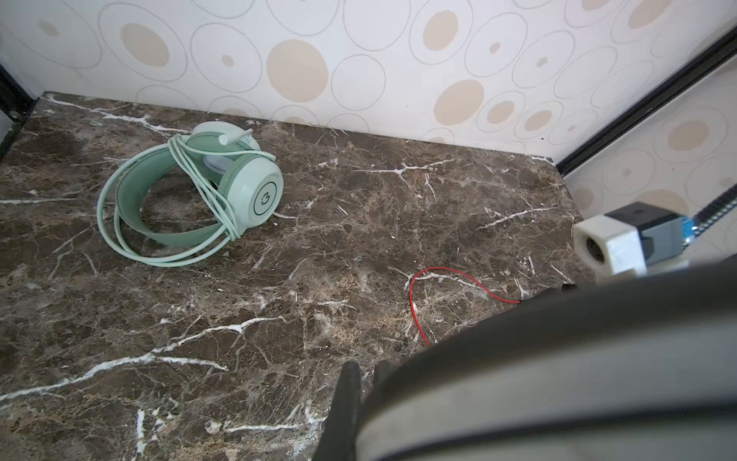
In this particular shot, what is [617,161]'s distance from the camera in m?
0.65

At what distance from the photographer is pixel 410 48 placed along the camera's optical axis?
44.5 centimetres

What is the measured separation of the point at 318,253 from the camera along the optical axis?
16.68 inches

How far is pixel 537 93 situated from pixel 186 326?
2.453ft

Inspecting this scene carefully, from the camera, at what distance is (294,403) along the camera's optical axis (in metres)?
0.33

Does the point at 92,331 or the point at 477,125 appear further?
the point at 477,125

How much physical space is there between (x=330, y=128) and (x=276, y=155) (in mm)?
134

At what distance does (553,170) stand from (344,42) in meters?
0.64

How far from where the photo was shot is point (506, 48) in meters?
0.46

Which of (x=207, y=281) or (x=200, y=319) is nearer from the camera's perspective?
(x=200, y=319)

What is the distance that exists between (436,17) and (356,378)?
19.63 inches

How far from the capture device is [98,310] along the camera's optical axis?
0.32 metres

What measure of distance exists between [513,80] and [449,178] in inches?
8.44

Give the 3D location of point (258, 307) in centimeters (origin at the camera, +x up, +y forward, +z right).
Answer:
(-10.2, 36.5, -15.2)

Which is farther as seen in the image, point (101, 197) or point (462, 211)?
point (462, 211)

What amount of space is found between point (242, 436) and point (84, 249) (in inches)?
12.01

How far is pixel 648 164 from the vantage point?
1.961 ft

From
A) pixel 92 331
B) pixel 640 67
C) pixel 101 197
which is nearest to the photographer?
pixel 92 331

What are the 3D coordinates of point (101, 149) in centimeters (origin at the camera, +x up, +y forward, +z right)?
(11.8, 40.0, -40.9)

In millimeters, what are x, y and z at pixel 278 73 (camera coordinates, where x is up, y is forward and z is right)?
(256, 451, -152)

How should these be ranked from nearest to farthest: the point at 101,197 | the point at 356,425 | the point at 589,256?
the point at 356,425 < the point at 589,256 < the point at 101,197

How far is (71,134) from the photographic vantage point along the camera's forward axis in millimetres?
396

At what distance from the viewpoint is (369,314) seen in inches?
15.86
